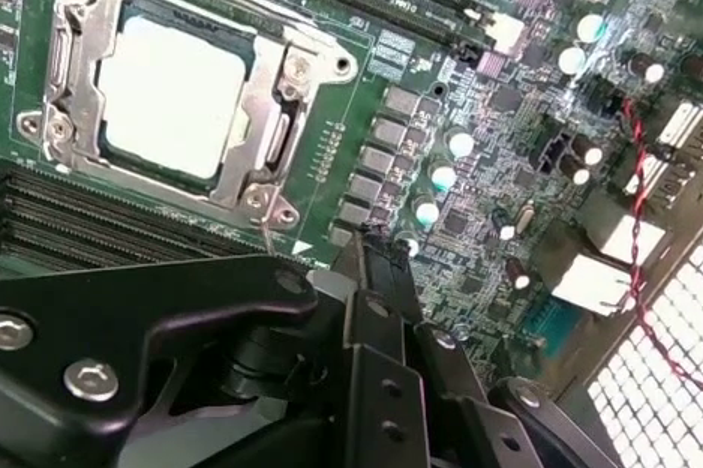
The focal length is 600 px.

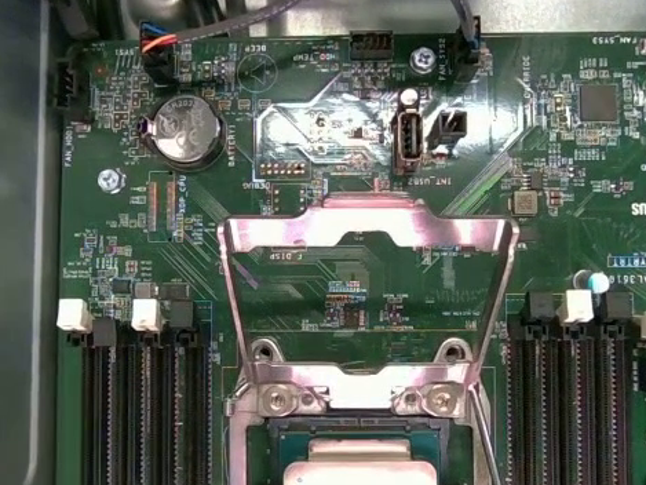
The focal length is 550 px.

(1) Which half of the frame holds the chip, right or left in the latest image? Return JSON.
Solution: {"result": "right"}
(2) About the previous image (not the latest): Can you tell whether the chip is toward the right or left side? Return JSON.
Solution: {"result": "left"}
